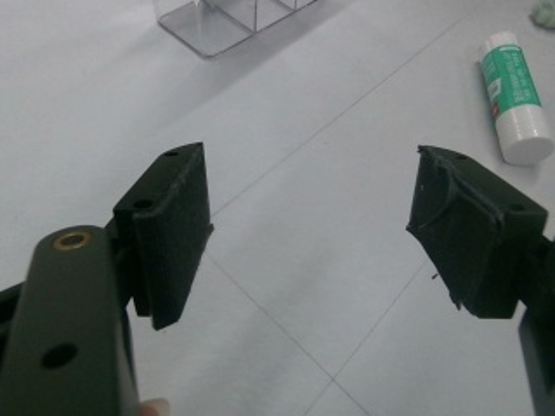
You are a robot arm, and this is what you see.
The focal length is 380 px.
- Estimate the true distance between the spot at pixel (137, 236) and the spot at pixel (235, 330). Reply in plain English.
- Estimated: 9.5cm.
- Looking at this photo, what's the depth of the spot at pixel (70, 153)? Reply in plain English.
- Somewhere near 20.2cm.
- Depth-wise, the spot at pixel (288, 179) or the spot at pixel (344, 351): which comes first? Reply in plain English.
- The spot at pixel (344, 351), it seems.
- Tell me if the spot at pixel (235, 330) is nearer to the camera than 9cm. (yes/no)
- no
